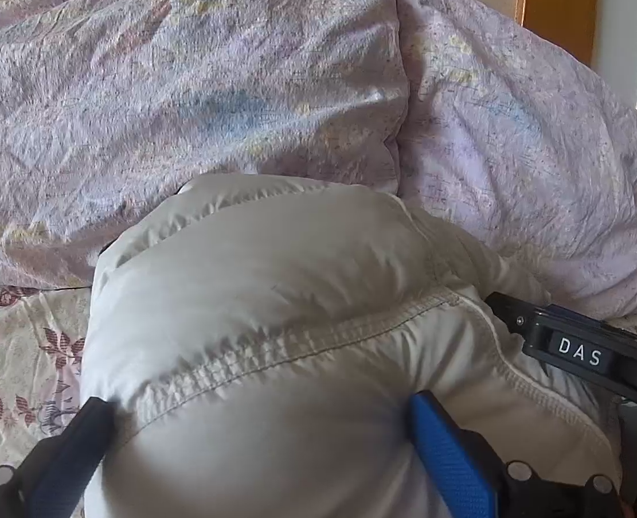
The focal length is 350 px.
Weighing pixel (489, 136) against pixel (39, 497) for camera distance, the nearer is pixel (39, 497).
Between pixel (138, 162) and pixel (251, 382), the one that comes first in depth is pixel (251, 382).
Of pixel (234, 256) and pixel (512, 272), the more remote from the camera is pixel (512, 272).
The camera sees pixel (444, 287) at a depth of 14.7cm.
In the real scene, pixel (444, 287) and pixel (138, 162) are separated by 22.8cm, point to point.
